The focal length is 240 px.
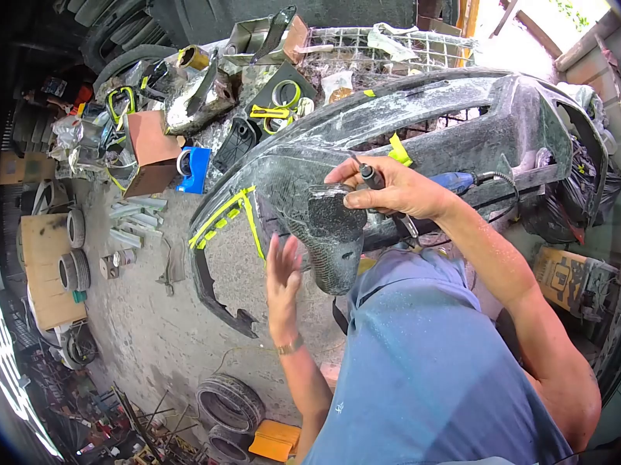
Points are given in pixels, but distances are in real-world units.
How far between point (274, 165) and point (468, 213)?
0.40 m

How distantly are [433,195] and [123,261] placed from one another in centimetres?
281.2

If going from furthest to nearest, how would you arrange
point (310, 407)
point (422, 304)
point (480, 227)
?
point (310, 407) > point (422, 304) > point (480, 227)

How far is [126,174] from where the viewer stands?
676 mm

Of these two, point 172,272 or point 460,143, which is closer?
point 460,143

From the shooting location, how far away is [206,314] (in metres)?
1.89

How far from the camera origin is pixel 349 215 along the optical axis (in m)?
0.28

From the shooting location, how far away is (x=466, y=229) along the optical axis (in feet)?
0.82

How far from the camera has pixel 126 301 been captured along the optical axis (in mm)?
2377

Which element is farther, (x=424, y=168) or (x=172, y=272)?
(x=172, y=272)

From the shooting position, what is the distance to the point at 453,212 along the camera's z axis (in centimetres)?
24.4

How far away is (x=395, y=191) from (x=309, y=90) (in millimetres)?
498

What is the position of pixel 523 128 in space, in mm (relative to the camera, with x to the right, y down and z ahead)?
(521, -257, 364)

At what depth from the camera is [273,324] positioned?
1.265ft

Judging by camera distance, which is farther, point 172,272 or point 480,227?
point 172,272

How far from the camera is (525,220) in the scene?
103.7 centimetres

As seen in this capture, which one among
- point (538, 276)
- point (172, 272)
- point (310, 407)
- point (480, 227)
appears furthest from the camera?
point (172, 272)

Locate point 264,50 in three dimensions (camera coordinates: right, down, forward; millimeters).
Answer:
(-145, -549, 554)

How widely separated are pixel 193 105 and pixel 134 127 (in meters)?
0.25

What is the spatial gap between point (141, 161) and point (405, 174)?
733 mm

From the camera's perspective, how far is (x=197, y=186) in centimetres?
73.9

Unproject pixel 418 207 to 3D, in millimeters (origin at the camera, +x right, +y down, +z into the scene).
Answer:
(118, -28, 243)

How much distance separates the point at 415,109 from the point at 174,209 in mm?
2005
